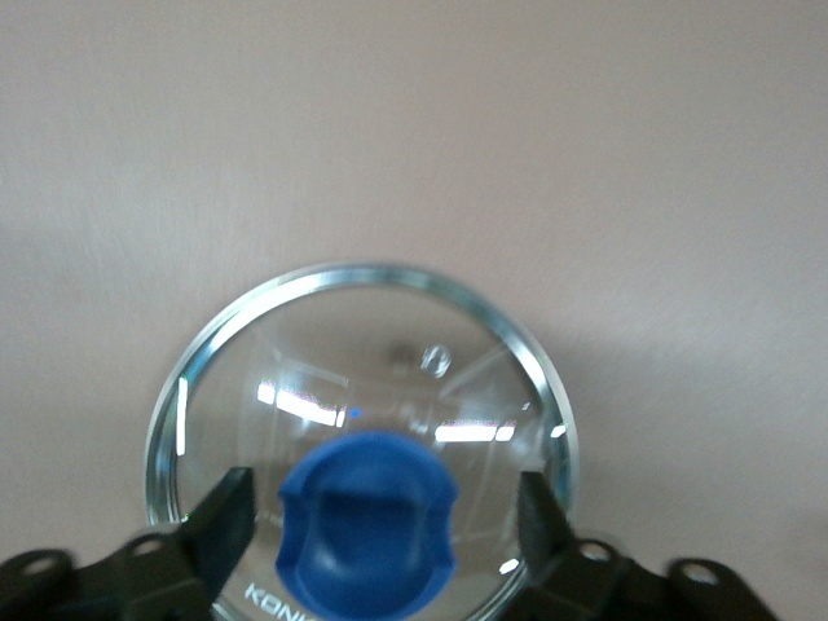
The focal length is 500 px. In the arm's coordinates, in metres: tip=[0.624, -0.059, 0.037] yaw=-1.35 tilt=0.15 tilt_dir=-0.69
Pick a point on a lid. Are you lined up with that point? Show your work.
Lid: pixel (386, 406)
Spot straight below the gripper: (386, 505)
Offset right in the image ≈ 0.003 m
Offset up in the image ≈ 0.025 m
Image right, in the arm's axes = (cos(yaw), sin(yaw)) = (cos(-1.35), sin(-1.35)) = (0.219, -0.976)
Image up, in the arm's axes = (-sin(yaw), cos(yaw)) = (0.976, 0.219)
Move = offset right · image right + offset up · image up = 0.003 · (0.219, -0.976) + 0.025 · (0.976, 0.219) = (0.025, 0.003) m
New position = tip + move = (0.624, -0.059) + (0.025, 0.003) = (0.649, -0.056) m
Length of the move = √(0.025² + 0.003²) = 0.025 m
Lined up (within 0.02 m)? 0.025 ≥ 0.02, so no
